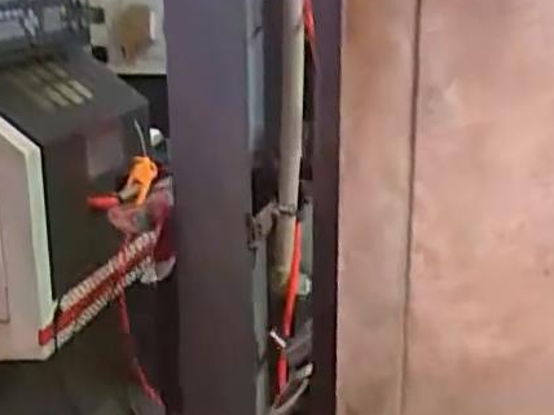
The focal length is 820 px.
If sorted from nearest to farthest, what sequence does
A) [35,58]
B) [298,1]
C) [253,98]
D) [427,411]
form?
[427,411], [298,1], [253,98], [35,58]

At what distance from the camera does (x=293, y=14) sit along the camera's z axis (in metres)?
1.062

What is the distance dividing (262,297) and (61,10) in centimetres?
116.4

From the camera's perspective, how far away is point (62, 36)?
2.057 metres

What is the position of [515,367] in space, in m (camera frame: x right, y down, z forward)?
(0.091, 0.061, 0.317)

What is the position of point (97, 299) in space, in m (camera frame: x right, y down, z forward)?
(-0.431, 0.221, 1.952)

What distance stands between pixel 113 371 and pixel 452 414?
1593 mm

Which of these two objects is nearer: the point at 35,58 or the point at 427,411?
the point at 427,411

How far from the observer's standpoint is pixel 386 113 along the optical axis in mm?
310

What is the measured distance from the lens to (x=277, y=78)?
128.1cm

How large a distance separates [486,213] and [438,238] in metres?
0.020

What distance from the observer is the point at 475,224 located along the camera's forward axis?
30.9cm

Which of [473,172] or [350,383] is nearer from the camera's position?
[473,172]

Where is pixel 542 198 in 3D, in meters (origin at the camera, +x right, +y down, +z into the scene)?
(0.097, -0.003, 0.303)

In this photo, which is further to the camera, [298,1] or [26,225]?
[26,225]

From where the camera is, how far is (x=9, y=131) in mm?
1746

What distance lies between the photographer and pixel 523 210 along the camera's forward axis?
1.003 feet

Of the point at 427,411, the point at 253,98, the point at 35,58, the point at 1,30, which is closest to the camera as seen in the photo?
the point at 427,411

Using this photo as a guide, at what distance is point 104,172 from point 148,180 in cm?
13.0

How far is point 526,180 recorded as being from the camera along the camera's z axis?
0.304 m

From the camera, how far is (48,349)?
5.847ft

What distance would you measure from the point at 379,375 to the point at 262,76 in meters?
1.059

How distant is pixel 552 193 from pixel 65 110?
1.925 metres
